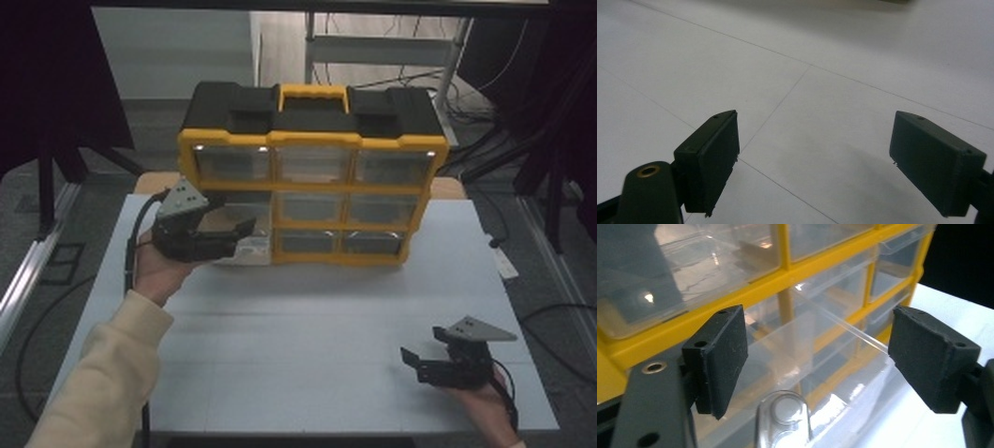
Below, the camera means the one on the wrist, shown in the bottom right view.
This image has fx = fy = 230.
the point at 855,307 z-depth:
11 in.
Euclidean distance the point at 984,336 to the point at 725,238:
19 in.
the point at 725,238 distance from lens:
5 in.
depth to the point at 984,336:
16 in.
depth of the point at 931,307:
19 in.
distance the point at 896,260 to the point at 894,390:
7 in.
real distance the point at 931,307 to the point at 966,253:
17 in.
